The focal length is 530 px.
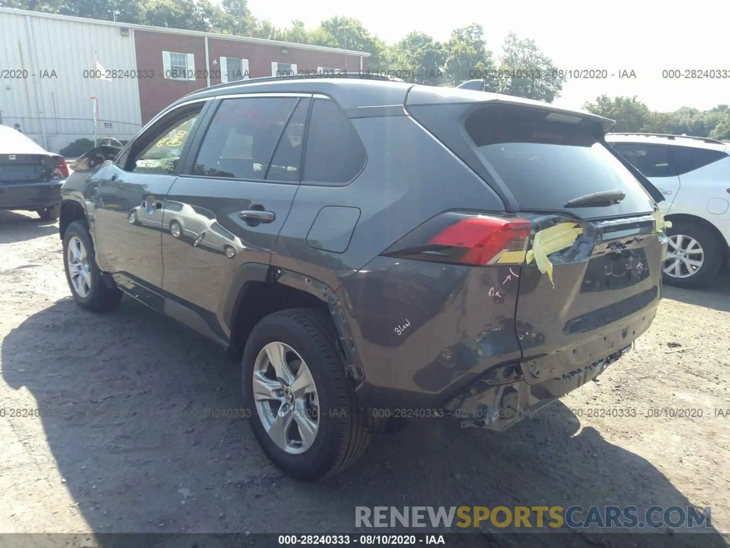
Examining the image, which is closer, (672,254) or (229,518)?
(229,518)

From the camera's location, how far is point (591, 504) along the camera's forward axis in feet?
8.81

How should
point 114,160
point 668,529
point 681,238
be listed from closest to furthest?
point 668,529 → point 114,160 → point 681,238

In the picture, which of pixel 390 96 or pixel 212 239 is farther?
pixel 212 239

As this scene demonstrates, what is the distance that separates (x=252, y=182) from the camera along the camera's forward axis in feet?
9.65

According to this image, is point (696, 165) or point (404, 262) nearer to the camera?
point (404, 262)

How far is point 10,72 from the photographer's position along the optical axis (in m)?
21.9

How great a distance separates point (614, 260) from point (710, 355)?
2.86 metres

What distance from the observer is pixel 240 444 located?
10.1 ft

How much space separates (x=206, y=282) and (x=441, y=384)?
1.70 meters

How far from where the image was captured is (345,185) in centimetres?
245

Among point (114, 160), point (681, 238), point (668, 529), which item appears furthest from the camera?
point (681, 238)

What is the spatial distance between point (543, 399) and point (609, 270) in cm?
67

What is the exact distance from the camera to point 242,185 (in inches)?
117

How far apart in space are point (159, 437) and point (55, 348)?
1.71 meters

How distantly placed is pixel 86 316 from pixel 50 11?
2414 inches

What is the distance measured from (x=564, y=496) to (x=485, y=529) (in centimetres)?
53

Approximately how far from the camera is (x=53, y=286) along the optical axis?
5.75 m

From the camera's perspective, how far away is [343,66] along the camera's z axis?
3097cm

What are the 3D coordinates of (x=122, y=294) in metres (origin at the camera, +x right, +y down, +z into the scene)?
(-2.29, 0.19, 4.97)

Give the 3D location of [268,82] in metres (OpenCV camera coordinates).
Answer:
(-0.59, -1.17, 3.22)

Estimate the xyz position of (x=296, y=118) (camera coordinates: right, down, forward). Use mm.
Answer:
(-373, -842, 2865)

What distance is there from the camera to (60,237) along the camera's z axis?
523 cm
